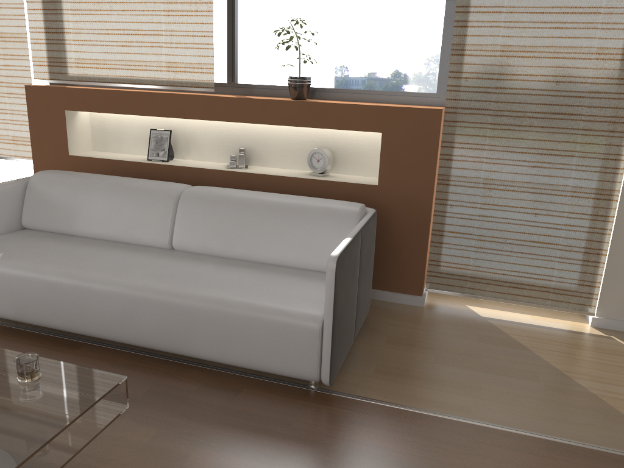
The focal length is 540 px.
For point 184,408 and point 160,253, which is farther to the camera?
point 160,253

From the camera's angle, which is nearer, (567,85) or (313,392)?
(313,392)

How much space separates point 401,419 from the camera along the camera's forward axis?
2.25 meters

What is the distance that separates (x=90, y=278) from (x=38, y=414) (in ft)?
3.24

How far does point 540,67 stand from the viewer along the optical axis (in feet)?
9.55

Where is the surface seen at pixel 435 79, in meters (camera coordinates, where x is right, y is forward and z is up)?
(0.76, 3.34, 0.95)

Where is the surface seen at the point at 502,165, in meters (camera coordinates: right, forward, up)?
(1.09, 3.10, 0.39)

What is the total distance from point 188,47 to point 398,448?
2705 mm

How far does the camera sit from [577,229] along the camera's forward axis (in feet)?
10.1

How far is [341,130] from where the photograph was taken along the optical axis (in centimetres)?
349

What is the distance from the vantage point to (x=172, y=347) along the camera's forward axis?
99.6 inches

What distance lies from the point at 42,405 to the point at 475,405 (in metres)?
1.71

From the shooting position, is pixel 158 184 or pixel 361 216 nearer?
pixel 361 216

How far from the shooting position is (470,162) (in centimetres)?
315

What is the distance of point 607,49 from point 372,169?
1.44 m

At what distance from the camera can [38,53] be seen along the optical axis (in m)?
3.82

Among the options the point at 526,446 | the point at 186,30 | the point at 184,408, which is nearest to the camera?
the point at 526,446

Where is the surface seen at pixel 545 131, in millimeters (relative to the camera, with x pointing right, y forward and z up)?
(1291, 2985, 567)

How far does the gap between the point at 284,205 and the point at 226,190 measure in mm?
390

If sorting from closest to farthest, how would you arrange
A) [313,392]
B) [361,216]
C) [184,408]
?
1. [184,408]
2. [313,392]
3. [361,216]

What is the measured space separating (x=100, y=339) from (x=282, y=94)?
6.26 feet

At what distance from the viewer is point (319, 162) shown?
11.4 ft

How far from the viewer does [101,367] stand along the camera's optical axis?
2536 mm
